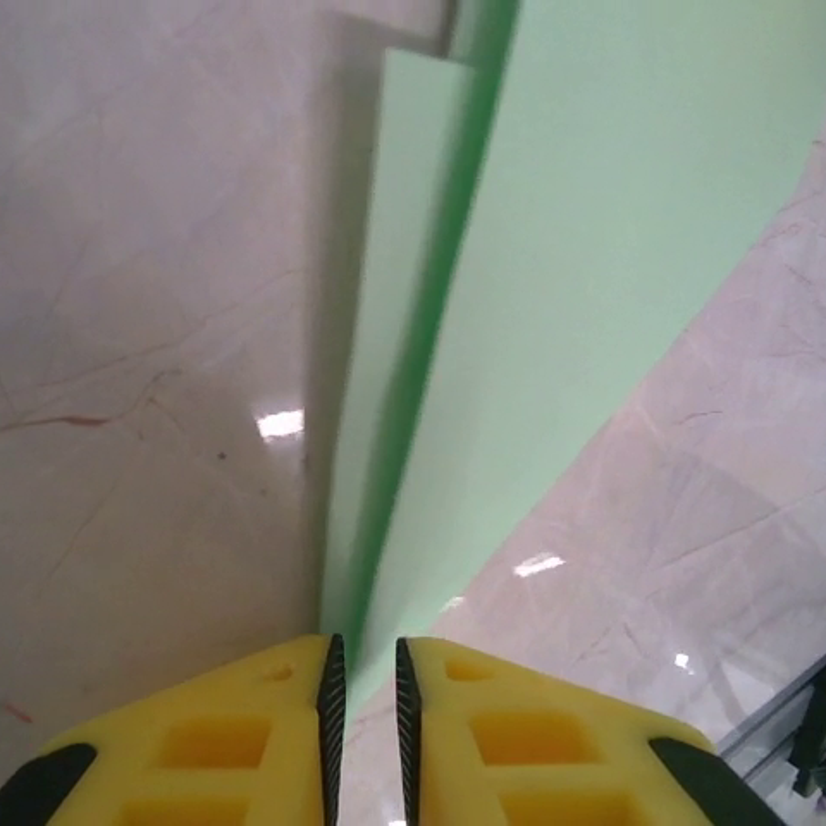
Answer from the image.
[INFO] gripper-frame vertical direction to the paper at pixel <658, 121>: up
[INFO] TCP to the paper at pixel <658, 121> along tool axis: 2 inches
